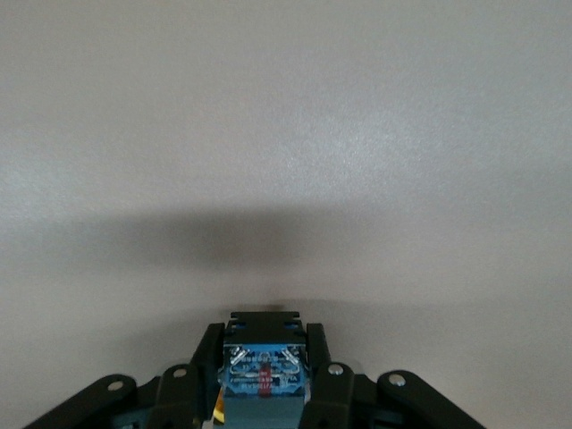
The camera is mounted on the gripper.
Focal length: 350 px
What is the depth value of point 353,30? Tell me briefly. Roughly 6.7 in from the viewpoint.
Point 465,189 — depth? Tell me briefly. Approximately 6.9 in.
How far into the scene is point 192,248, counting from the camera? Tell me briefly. Roughly 7.0 in.
